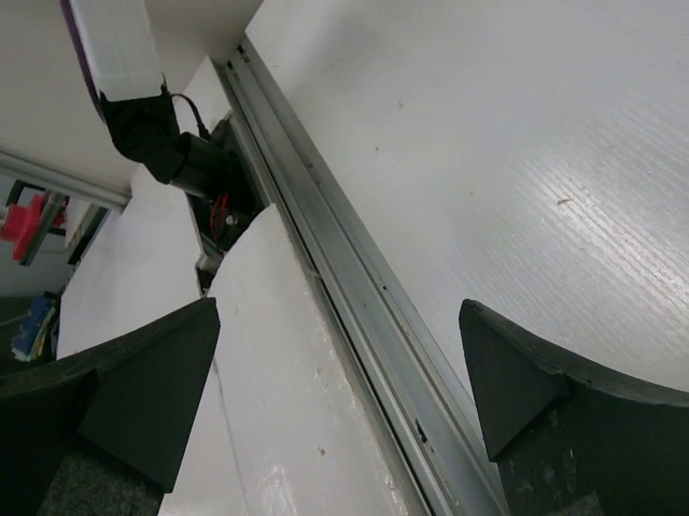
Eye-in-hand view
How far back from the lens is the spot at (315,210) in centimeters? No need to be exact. ~39 centimetres
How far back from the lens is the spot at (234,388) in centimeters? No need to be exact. ~38 centimetres
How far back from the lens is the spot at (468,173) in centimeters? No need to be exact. ~28 centimetres
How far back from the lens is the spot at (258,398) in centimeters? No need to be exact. ~35 centimetres
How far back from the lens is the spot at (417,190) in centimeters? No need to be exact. ~31 centimetres
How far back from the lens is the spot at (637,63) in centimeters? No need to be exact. ~22 centimetres
